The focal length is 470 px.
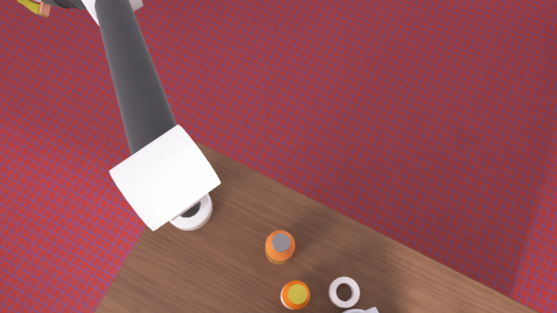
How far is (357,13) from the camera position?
2071 millimetres

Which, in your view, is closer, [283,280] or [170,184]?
[170,184]

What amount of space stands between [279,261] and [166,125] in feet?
1.438

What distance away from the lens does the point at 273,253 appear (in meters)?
0.786

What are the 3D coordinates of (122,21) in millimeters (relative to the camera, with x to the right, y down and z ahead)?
(-199, -172, 598)

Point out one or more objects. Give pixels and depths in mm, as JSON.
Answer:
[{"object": "bottle", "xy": [295, 295], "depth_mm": 733}]

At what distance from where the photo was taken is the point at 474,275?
173.7 cm

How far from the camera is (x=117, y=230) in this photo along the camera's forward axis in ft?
5.736

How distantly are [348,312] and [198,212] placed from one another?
0.319 m

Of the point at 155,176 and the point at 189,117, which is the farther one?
the point at 189,117

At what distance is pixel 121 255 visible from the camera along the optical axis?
5.648ft

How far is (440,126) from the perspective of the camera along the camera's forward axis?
1917mm

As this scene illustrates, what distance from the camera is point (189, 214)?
32.99 inches

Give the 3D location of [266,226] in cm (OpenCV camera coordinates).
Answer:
(-2.3, 13.2, 89.4)

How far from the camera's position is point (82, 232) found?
5.716ft

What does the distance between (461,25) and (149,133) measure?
6.427 feet

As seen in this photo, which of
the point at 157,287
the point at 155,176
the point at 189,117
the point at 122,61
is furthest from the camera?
the point at 189,117
